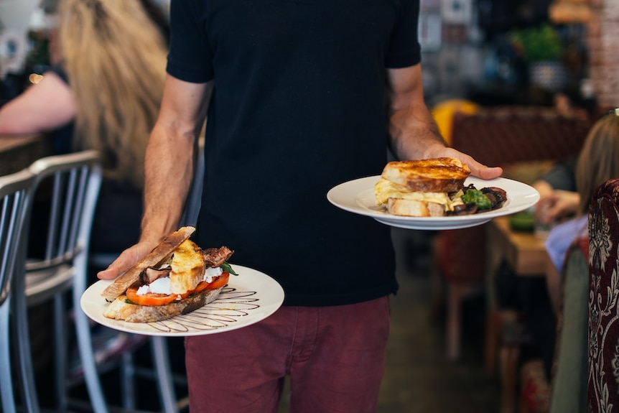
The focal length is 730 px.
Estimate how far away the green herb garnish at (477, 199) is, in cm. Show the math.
Edge pixels: (463, 193), (492, 205)
Physical size ≈ 5.1 cm
Apparent size = √((492 - 463)² + (205 - 193)²) = 31 px
Depth = focal length · physical size / apparent size = 730 · 5.1 / 31 = 120.1 cm
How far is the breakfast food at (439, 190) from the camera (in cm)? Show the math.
Edge pixels: (374, 201), (504, 191)
Physical size ≈ 21.3 cm
Apparent size = √((504 - 374)² + (201 - 191)²) = 130 px
Depth = focal length · physical size / apparent size = 730 · 21.3 / 130 = 119.6 cm
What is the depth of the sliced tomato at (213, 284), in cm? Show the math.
Edge pixels: (192, 293), (229, 274)
Physical size ≈ 7.2 cm
Apparent size = √((229 - 192)² + (293 - 274)²) = 42 px
Depth = focal length · physical size / apparent size = 730 · 7.2 / 42 = 125.1 cm
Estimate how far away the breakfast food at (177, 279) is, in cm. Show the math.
Edge pixels: (103, 315), (233, 252)
Physical size ≈ 23.8 cm
Apparent size = √((233 - 103)² + (315 - 252)²) = 144 px
Depth = focal length · physical size / apparent size = 730 · 23.8 / 144 = 120.7 cm
